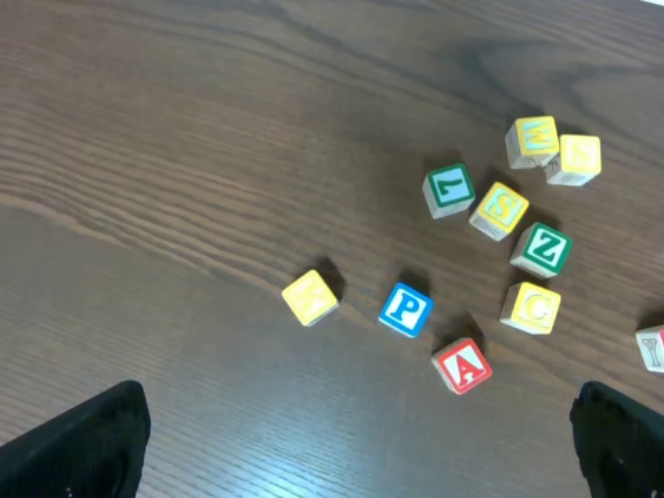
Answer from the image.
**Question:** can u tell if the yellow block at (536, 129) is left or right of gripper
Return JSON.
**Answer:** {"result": "right"}

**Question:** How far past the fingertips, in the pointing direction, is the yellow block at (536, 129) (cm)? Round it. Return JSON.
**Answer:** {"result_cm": 28}

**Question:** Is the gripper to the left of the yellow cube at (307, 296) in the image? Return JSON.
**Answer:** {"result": false}

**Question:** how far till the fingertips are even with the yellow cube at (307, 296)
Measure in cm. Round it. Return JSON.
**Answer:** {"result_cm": 21}

